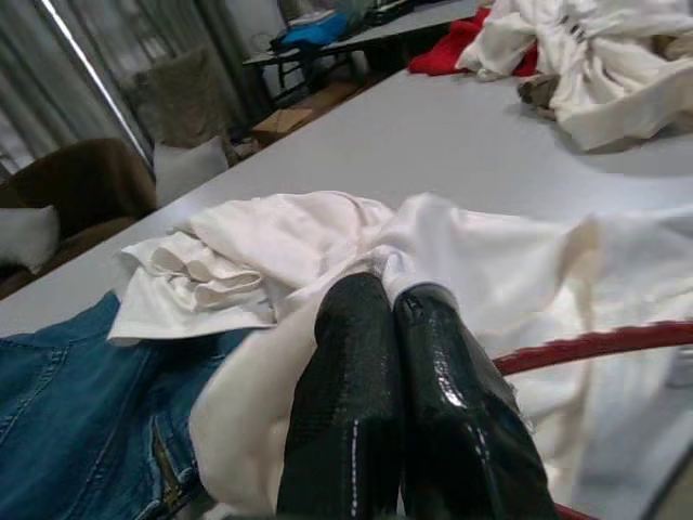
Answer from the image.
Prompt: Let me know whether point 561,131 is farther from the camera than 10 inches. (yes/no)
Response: yes

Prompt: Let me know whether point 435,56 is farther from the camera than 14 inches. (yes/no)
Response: yes

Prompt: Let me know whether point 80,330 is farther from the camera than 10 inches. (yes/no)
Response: yes

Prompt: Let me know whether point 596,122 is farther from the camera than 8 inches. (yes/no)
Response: yes

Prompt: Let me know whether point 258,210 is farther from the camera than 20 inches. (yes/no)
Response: no

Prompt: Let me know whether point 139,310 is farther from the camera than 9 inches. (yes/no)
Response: yes

